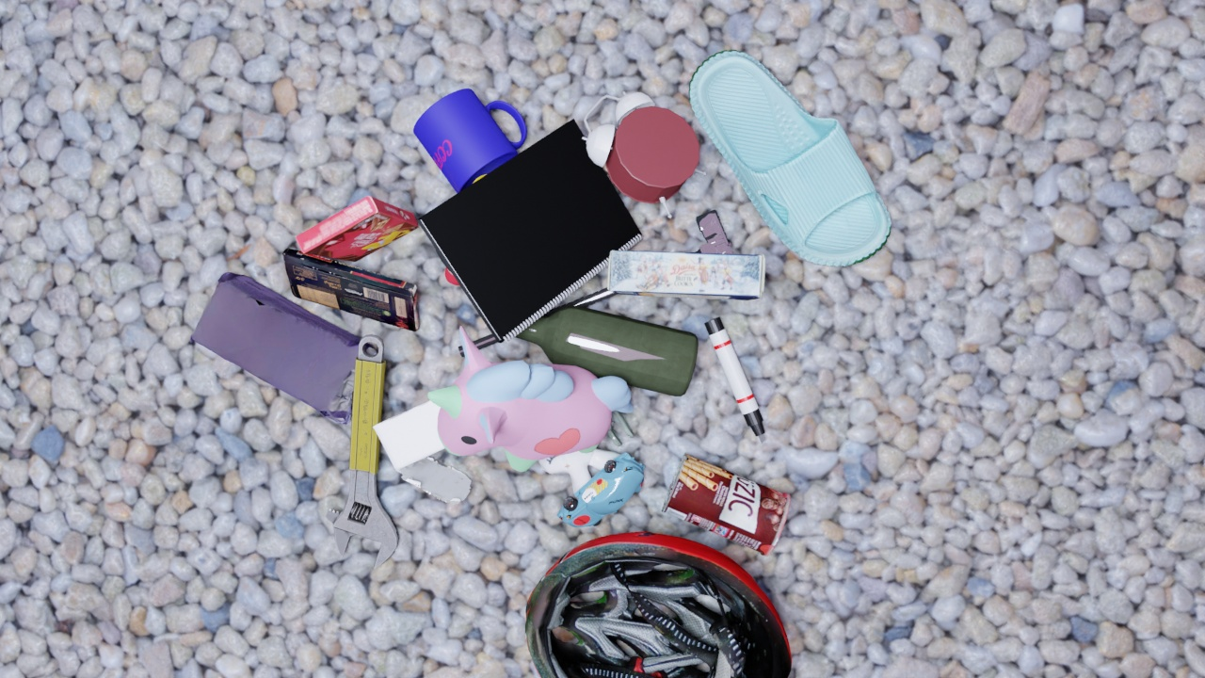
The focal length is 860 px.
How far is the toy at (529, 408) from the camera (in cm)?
85.2
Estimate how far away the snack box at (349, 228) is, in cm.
92.1
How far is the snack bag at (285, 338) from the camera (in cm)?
97.4
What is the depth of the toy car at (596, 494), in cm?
94.5
